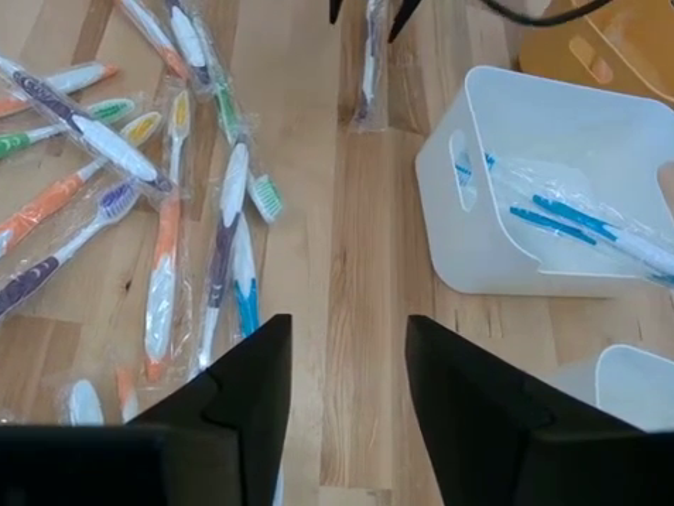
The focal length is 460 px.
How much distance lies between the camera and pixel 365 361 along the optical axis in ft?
0.94

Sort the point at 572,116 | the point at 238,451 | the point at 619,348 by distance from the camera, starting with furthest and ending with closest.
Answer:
the point at 572,116, the point at 619,348, the point at 238,451

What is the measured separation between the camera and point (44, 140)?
26.9cm

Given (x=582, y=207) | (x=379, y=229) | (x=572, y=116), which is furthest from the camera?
(x=582, y=207)

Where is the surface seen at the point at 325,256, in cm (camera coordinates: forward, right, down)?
(30.7, -0.8, 0.2)

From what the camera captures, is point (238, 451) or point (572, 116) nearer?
point (238, 451)

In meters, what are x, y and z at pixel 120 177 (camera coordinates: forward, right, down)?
(0.271, -0.132, -0.046)

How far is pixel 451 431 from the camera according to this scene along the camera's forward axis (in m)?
0.08

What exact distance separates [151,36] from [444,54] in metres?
0.26

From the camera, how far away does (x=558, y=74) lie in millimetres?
423

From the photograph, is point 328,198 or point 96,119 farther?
point 328,198

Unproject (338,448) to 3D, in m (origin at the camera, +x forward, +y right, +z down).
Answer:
(0.261, 0.000, 0.112)

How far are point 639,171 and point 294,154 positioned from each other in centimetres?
28.1

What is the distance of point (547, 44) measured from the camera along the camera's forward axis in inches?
16.65

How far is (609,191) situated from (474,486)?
403mm

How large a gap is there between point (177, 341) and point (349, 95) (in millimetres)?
237

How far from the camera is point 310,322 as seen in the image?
0.28 metres

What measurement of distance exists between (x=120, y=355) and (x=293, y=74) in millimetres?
245

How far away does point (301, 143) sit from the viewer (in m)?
0.34

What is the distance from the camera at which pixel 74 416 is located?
0.693ft

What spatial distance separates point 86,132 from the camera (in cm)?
25.8

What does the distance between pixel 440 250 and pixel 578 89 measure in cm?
15.6

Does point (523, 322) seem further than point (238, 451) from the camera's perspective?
Yes
